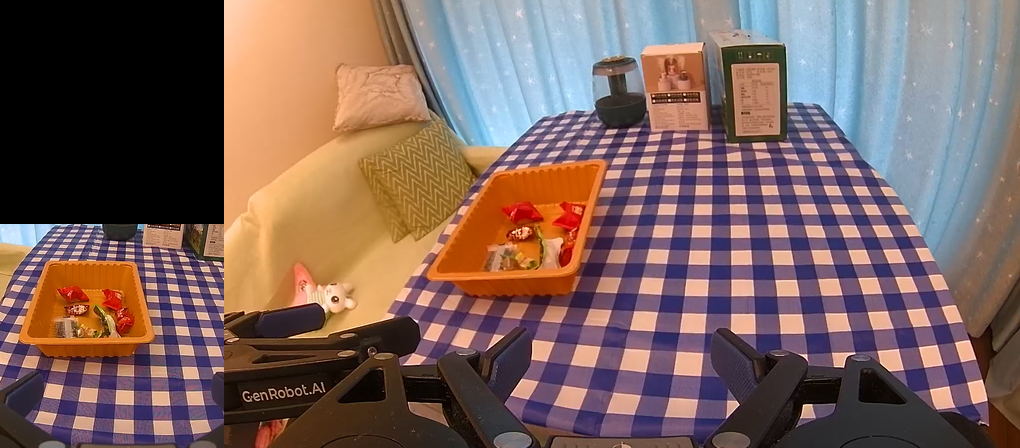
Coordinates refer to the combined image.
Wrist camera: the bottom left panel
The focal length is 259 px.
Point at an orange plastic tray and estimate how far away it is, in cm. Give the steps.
Position in the image: (38, 313)
Opposite edges: (28, 308), (147, 308)
Span in the image = 147 - 28 = 119 px
True span ≈ 21.7 cm
Depth = focal length × true span / span in the image = 259 × 21.7 / 119 = 47.2 cm
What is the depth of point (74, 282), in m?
0.61
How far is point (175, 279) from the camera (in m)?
0.69
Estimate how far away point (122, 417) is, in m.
0.36
